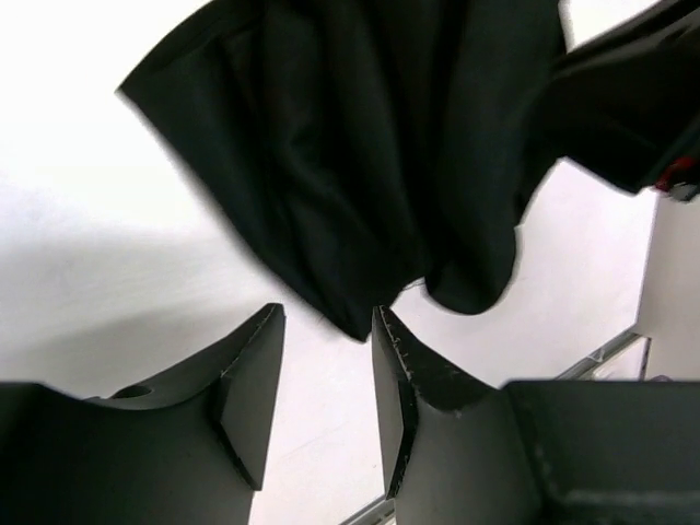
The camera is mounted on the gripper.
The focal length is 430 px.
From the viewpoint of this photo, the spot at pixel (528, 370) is 489 millimeters away.
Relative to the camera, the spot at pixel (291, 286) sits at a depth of 254 millimeters.
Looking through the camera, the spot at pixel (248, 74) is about 208 millimeters away.
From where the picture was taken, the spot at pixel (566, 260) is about 480 millimeters away.
